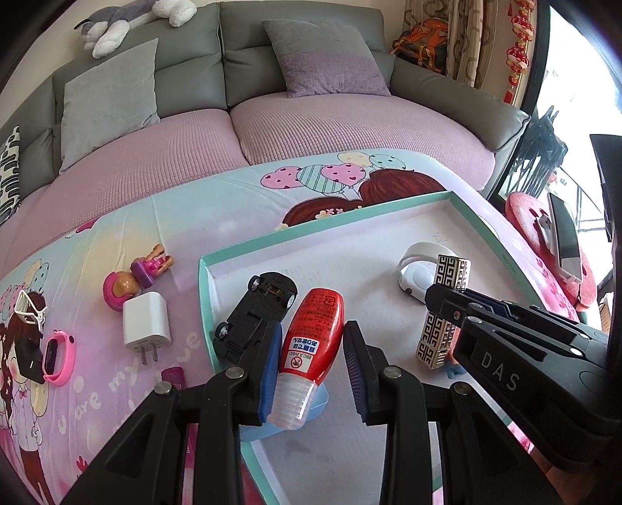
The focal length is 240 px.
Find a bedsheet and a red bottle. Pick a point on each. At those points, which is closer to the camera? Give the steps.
Bedsheet: at (282, 195), depth ≈ 27.8 cm
Red bottle: at (311, 342), depth ≈ 10.8 cm
Depths: 10.8 < 27.8
Answer: red bottle
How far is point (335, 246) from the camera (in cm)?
22.7
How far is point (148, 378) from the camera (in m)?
0.149
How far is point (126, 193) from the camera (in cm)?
31.3
